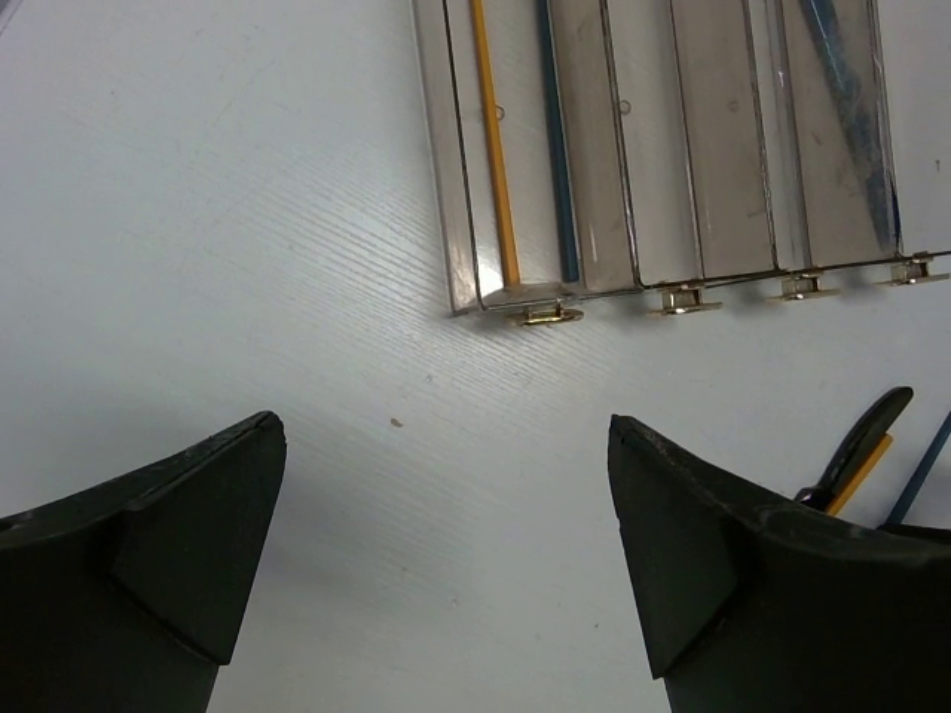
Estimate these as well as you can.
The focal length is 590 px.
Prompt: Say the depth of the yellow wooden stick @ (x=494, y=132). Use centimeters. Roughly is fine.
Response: 32

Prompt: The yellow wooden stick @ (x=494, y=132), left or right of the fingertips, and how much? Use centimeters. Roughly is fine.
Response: right: 2

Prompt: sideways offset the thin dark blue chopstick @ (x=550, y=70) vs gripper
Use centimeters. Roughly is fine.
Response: right: 5

